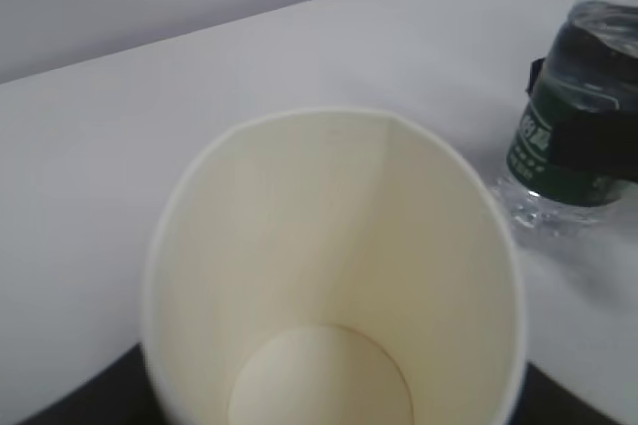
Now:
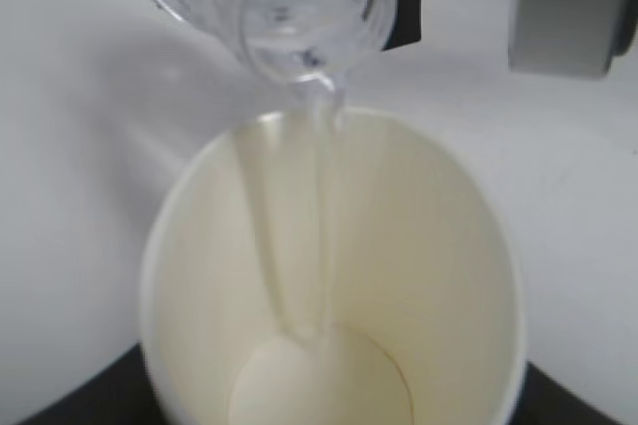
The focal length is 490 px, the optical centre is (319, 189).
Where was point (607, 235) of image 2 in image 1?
out of view
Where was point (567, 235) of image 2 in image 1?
out of view
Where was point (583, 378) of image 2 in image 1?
out of view
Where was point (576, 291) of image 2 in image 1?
out of view
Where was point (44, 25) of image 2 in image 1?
[204, 88]
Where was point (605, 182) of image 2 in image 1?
out of view
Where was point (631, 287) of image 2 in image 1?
out of view
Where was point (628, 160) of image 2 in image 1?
out of view
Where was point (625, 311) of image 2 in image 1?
out of view
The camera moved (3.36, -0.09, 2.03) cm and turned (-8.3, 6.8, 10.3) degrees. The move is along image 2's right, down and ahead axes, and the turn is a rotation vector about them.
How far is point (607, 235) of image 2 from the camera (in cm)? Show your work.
In image 1: out of view, so can't triangulate
Depth by eye ≈ 23.6 cm
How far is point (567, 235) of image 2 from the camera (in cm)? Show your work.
In image 1: out of view, so can't triangulate
Depth by eye ≈ 23.6 cm
